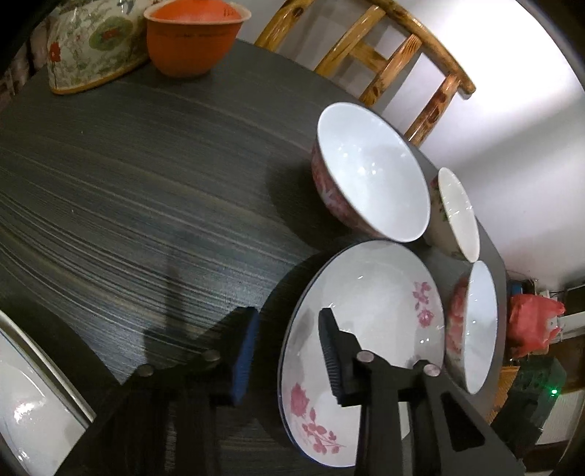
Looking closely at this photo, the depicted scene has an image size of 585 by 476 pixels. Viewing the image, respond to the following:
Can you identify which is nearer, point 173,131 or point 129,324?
point 129,324

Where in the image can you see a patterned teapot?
(91, 40)

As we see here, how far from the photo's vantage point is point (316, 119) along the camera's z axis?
19.3 centimetres

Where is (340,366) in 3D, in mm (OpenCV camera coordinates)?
(19, 42, 74)

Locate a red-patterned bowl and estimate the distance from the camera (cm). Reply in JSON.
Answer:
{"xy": [369, 175], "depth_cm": 17.9}

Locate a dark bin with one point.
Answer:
(527,402)

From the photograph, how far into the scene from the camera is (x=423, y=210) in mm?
155

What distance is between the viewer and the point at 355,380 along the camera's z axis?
69mm

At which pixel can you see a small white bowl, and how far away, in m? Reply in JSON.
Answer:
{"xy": [456, 216], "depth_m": 0.221}

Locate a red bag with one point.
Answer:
(529,322)

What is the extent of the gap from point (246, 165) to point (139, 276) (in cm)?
10.2

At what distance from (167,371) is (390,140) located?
21.9 centimetres

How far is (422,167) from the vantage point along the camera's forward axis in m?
0.279

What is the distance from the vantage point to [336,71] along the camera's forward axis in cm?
36.6

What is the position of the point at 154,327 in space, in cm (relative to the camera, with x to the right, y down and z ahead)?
(-7.3, 4.1, 10.2)

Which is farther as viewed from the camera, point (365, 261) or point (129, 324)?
point (365, 261)

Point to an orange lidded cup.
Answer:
(193, 33)

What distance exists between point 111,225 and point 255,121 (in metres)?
0.134

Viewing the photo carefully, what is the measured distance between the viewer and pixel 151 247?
0.362 ft

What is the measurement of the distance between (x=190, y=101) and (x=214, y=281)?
145mm

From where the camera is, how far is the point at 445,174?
20.0 cm

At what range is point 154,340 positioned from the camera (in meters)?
0.100
